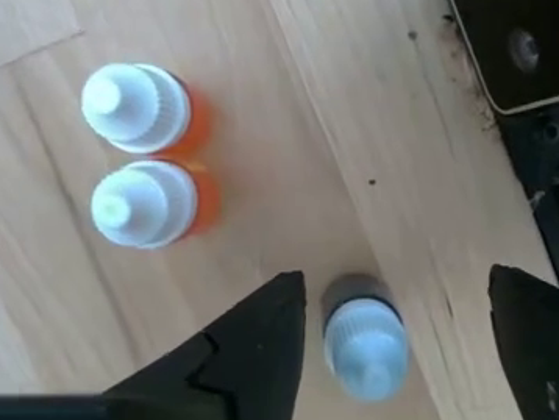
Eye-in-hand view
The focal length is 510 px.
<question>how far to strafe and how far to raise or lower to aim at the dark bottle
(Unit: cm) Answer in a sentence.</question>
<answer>Move 0.7 centimetres to the left and 0.4 centimetres down.</answer>
